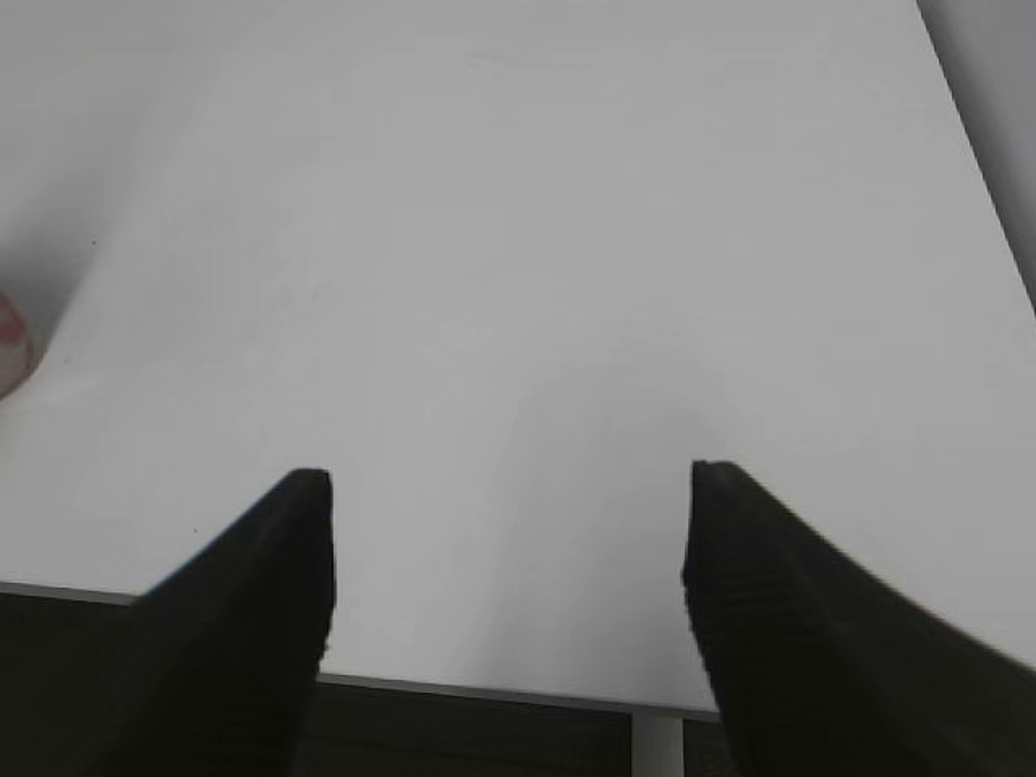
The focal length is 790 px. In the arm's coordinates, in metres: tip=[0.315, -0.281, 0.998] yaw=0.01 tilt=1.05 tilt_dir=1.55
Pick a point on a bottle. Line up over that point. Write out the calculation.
Bottle: pixel (10, 343)
Going straight down, the gripper lands at: (474, 775)
Gap right in the image ≈ -0.233 m
Gap up in the image ≈ 0.193 m
Image right, in the arm's axes = (cos(yaw), sin(yaw)) = (cos(0.01), sin(0.01)) = (1.000, 0.010)
Image up, in the arm's axes = (-sin(yaw), cos(yaw)) = (-0.010, 1.000)
Move = gap right × image right + gap up × image up = -0.233 × (1.000, 0.010) + 0.193 × (-0.010, 1.000) = (-0.235, 0.191) m
New position = tip + move = (0.315, -0.281) + (-0.235, 0.191) = (0.080, -0.090) m
Distance to move = √((-0.235)² + 0.191²) = 0.303 m
Lined up before the move (within 0.02 m)? 0.303 ≥ 0.02, so no
